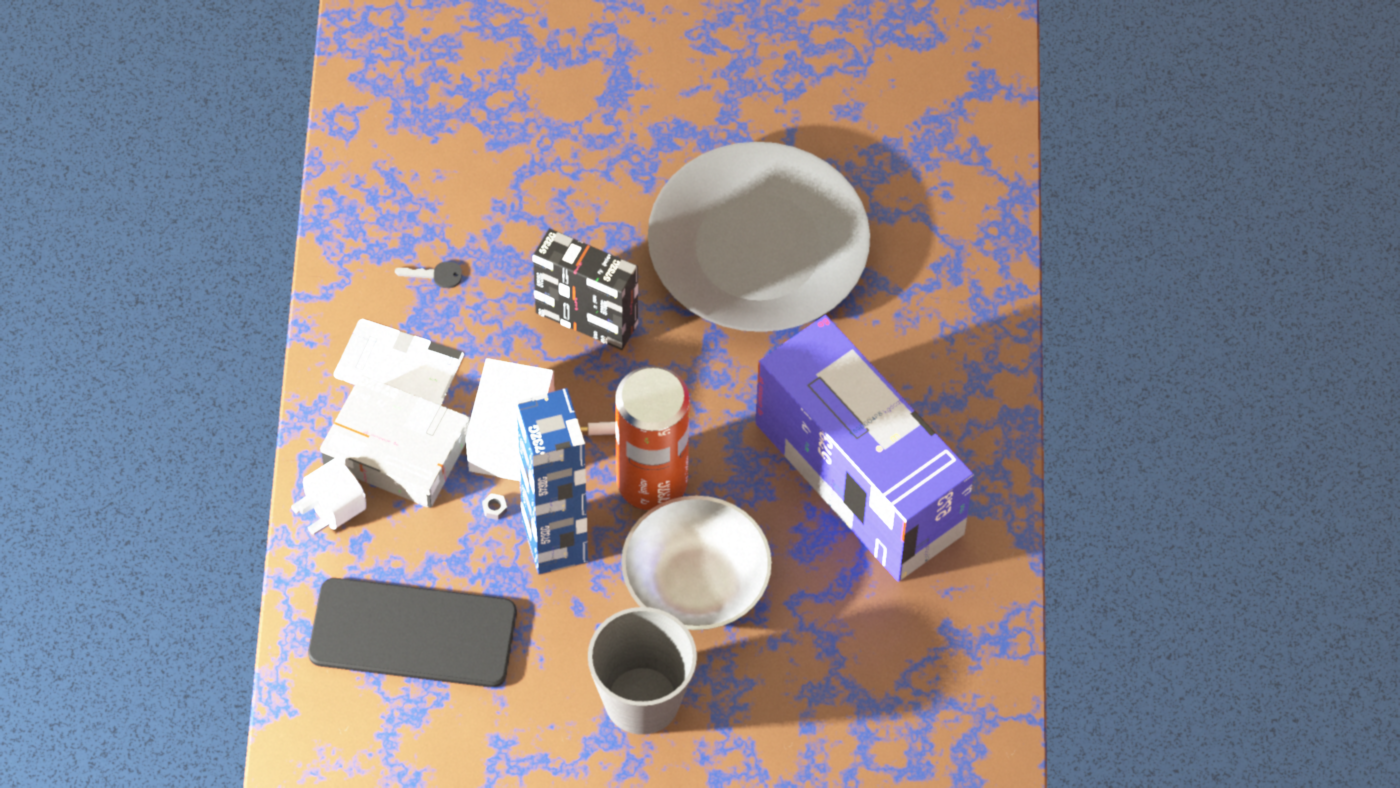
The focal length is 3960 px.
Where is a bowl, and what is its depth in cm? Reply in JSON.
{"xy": [697, 561], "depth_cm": 293.1}
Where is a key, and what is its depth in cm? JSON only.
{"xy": [438, 274], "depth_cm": 304.9}
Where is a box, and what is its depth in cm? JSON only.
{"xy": [396, 440], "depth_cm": 295.0}
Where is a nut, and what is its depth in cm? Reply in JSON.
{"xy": [494, 500], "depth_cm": 295.3}
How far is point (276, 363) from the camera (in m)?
3.97
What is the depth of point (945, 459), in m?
2.87
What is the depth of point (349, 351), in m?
3.02
